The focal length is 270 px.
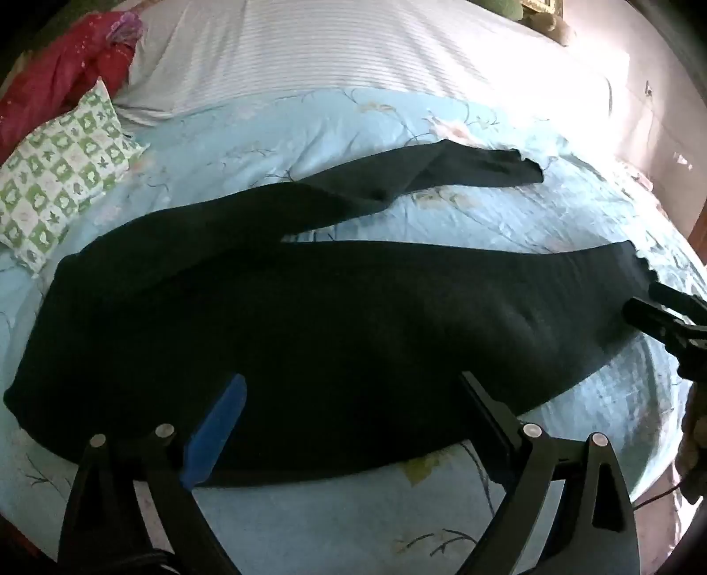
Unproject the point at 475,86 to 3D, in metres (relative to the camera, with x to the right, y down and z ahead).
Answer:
(0.294, -0.491, 0.445)

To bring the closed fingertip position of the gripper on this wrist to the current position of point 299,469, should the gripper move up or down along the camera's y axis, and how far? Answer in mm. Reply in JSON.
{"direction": "down", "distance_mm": 80}

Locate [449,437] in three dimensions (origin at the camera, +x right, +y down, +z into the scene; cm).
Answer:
(6.6, 9.4, 15.6)

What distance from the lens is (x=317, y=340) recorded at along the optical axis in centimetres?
19.5

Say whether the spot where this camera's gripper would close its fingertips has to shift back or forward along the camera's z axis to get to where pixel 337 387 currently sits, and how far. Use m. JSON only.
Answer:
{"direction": "forward", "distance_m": 0.049}

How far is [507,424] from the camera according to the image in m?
0.074

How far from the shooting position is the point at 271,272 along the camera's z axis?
22.0cm

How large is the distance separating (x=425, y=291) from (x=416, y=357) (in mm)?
57

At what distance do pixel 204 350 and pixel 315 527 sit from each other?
6.07 inches

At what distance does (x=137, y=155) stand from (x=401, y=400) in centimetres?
56.9

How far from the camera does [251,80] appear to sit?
40.0cm

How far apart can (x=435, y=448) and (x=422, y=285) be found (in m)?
0.128

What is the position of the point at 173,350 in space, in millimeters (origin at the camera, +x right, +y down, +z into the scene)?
(-145, 45, 186)

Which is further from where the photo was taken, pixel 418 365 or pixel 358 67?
pixel 358 67

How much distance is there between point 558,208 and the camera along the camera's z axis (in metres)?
0.324

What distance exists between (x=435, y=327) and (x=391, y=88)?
484 millimetres

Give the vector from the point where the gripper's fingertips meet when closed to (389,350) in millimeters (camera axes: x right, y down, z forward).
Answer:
(29, 4, 62)

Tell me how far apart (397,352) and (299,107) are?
45.6 cm

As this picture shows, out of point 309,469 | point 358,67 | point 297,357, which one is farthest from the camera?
point 358,67

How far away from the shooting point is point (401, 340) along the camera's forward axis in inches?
7.71

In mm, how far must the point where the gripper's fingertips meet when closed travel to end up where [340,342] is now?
64

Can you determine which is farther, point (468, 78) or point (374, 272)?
point (468, 78)

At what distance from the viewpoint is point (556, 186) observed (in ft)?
1.184

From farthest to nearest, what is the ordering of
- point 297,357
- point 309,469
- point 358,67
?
point 358,67, point 297,357, point 309,469

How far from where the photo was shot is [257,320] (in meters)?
0.201

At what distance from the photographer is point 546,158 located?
0.423 meters

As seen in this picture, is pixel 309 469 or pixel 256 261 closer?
pixel 309 469
